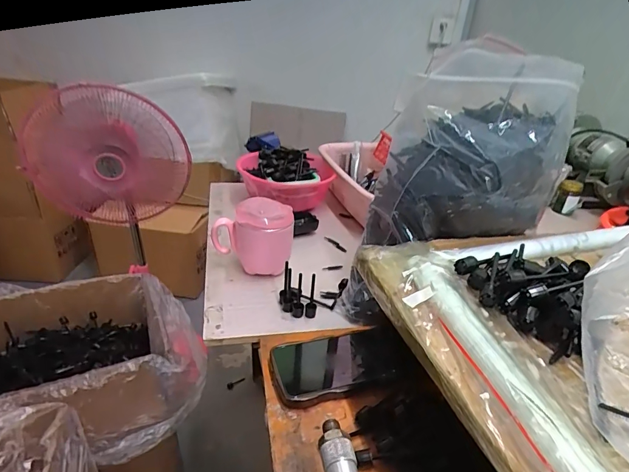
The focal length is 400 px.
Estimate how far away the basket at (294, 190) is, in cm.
78.4
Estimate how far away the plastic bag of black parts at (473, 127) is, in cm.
45.0
